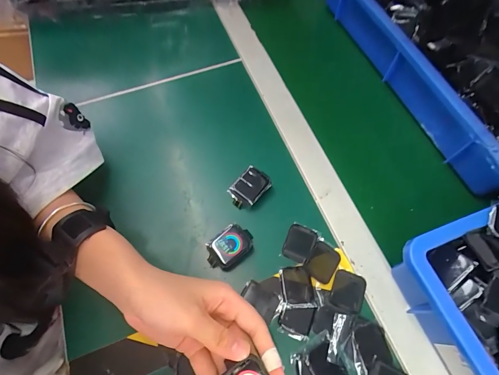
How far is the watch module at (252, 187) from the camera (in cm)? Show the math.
Opposite edges: (264, 172), (233, 204)
Actual size ~ 5.2 cm
Size in the image = sqrt((264 - 233)**2 + (204 - 172)**2) = 45 px
Focal length ~ 290 px
Distance = focal length * actual size / size in the image = 290 * 5.2 / 45 = 33.5 cm
